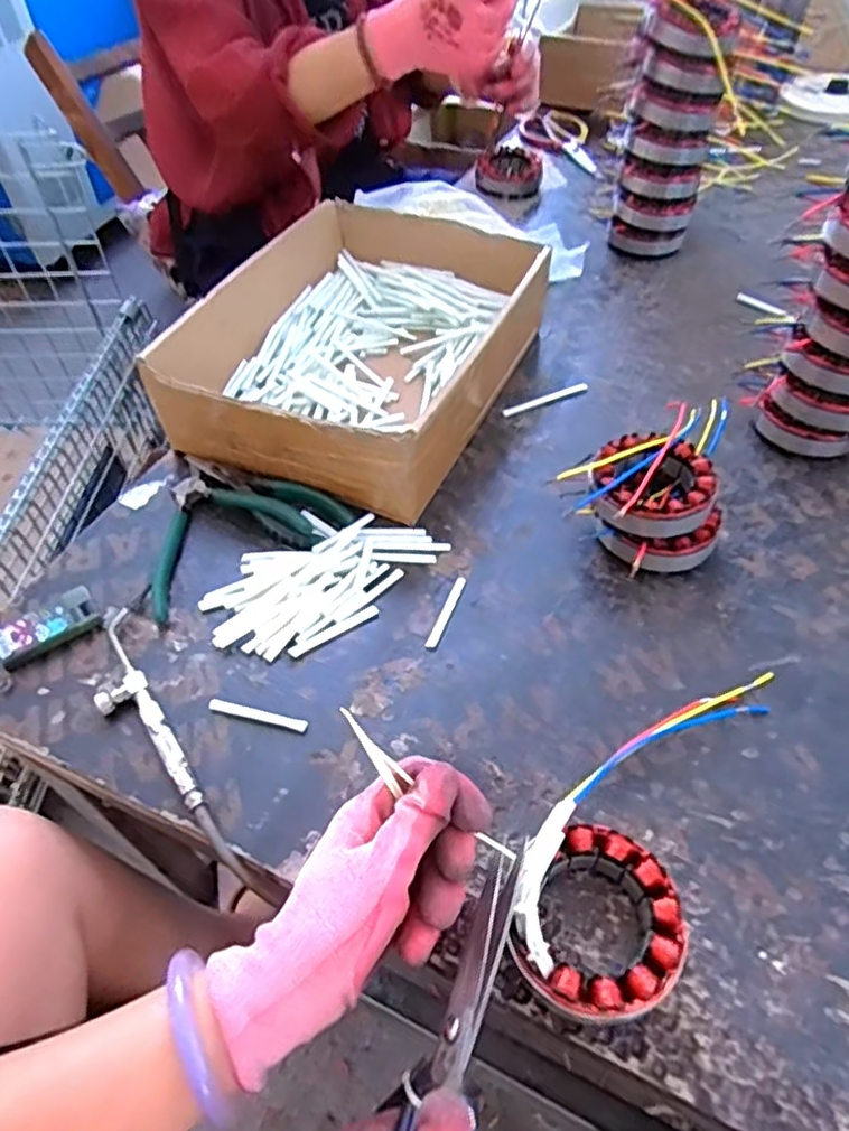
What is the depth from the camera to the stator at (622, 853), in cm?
39.3
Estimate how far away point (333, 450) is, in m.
0.606
